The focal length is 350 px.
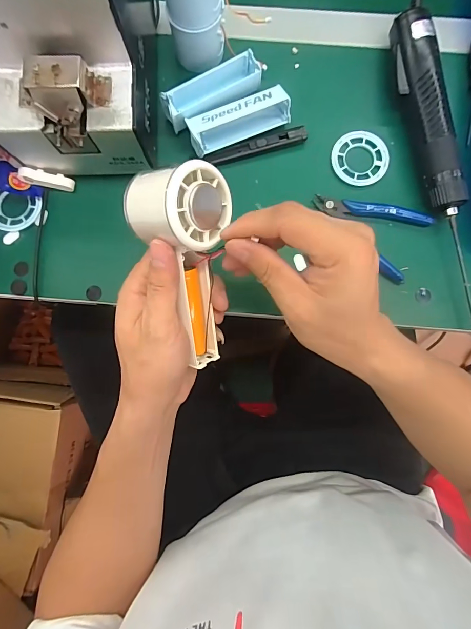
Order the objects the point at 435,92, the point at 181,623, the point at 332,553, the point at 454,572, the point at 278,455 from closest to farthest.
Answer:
the point at 454,572 → the point at 181,623 → the point at 332,553 → the point at 435,92 → the point at 278,455

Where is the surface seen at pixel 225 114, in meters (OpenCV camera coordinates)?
(-0.010, -0.197, 0.341)

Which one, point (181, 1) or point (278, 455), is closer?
point (181, 1)

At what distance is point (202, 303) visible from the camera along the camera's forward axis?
0.933ft

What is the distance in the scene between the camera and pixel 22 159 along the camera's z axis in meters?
0.330

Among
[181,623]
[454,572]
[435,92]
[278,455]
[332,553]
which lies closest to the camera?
[454,572]

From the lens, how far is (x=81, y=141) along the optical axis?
0.988ft

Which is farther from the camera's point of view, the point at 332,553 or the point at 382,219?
the point at 382,219

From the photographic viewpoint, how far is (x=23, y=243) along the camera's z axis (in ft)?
1.175

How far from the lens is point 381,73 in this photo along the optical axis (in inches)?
14.59

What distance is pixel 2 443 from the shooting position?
2.390 ft

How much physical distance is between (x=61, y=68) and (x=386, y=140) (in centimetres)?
31.1

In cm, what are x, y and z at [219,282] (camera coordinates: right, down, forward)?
(-1.3, -2.5, 27.2)

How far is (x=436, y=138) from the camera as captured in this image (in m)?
0.335

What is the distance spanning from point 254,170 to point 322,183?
7.2cm

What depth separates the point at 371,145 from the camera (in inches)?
14.32

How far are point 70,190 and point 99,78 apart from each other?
0.113m

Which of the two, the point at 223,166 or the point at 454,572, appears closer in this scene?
the point at 454,572

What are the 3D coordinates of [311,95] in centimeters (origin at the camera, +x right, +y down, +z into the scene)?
(8.1, -23.4, 37.2)

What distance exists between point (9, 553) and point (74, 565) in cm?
53.5

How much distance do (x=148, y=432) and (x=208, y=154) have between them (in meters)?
0.273

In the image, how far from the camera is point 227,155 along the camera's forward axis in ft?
1.178

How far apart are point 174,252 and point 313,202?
17.8 cm
